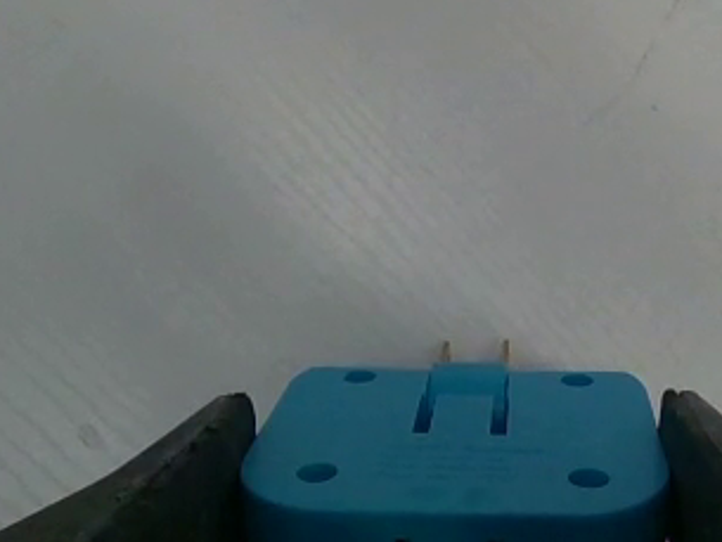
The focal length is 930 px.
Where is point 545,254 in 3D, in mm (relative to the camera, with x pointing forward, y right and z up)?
(197, 40, 4)

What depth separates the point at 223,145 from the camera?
20.1 centimetres

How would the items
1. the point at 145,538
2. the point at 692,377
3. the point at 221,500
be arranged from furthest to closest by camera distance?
1. the point at 692,377
2. the point at 221,500
3. the point at 145,538

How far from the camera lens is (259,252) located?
19.9 centimetres

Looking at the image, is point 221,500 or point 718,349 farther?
point 718,349

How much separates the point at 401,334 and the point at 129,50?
3.27 inches

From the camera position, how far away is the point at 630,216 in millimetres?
197

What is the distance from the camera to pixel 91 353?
0.648ft

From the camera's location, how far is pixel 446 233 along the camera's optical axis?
0.198m

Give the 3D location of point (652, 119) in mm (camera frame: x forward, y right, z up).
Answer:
(199, 65, 34)

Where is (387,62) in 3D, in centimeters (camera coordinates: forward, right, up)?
(20.2, 0.6, 4.5)

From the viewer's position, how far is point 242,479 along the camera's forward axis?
0.133 meters

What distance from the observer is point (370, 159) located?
200 millimetres

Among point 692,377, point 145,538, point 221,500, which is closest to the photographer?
point 145,538

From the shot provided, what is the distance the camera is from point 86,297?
0.652 ft

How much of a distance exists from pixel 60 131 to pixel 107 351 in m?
0.047

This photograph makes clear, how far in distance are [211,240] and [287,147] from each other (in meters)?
0.025

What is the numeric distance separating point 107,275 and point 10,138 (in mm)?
35

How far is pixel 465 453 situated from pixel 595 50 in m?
0.107

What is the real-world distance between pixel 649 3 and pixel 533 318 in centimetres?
7.7

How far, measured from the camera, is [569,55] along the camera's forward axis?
0.201m

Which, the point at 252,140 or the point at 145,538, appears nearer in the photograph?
the point at 145,538

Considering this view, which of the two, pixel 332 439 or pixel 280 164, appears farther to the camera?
pixel 280 164
